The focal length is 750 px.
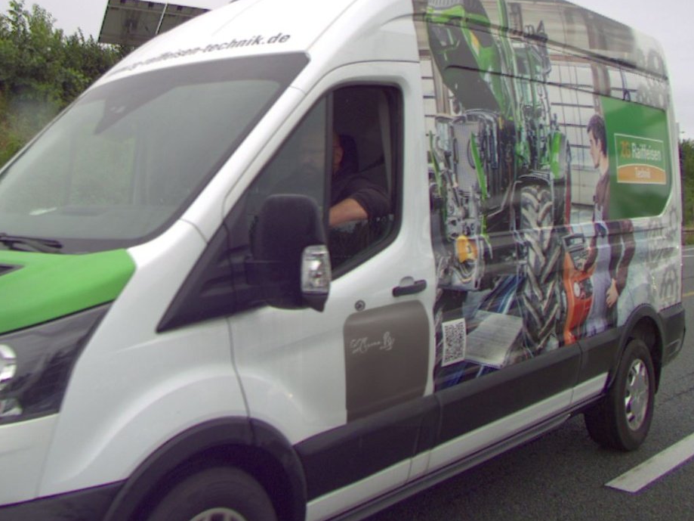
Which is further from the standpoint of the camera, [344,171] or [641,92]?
[641,92]

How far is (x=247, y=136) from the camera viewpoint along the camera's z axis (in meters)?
2.54

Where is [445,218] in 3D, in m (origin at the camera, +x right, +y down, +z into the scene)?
(0.41, -0.18, 3.41)

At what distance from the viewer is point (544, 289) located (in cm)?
410

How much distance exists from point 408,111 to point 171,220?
127 cm

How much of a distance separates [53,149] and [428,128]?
1.86m

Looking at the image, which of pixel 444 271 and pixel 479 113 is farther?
pixel 479 113

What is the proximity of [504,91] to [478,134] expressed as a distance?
35cm

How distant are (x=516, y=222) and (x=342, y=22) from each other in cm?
134

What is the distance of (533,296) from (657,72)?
2506mm

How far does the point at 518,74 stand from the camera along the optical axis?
392 cm

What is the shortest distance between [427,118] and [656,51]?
303cm

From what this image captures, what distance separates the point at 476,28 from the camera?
365 cm

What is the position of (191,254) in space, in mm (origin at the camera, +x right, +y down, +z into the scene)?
(-491, -15, 2342)

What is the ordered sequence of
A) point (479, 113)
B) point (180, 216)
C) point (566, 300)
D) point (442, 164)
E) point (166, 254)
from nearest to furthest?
1. point (166, 254)
2. point (180, 216)
3. point (442, 164)
4. point (479, 113)
5. point (566, 300)

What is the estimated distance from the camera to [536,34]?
4080 mm

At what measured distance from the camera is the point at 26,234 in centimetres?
283

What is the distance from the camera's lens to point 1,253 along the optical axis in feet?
8.17

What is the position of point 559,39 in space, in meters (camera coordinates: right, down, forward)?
(1.14, -1.17, 4.36)

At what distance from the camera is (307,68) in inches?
116

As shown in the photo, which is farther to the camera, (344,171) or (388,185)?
(344,171)

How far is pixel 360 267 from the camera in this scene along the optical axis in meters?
3.00

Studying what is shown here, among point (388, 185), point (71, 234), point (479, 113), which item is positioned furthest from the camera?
point (479, 113)
